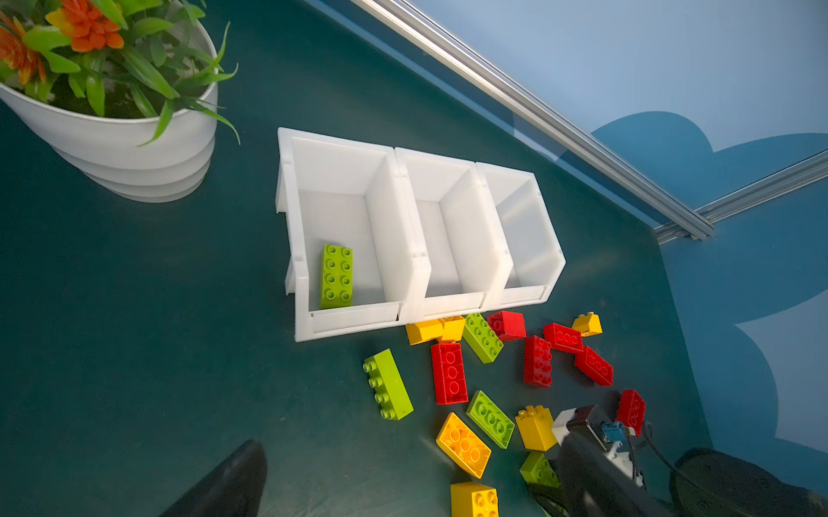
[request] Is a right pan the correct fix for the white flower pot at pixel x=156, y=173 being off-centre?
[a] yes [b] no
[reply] [b] no
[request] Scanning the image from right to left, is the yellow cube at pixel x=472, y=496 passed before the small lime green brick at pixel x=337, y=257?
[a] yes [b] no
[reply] [a] yes
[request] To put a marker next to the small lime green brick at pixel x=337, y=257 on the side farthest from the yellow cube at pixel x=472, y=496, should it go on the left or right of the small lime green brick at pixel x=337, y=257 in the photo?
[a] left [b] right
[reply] [a] left
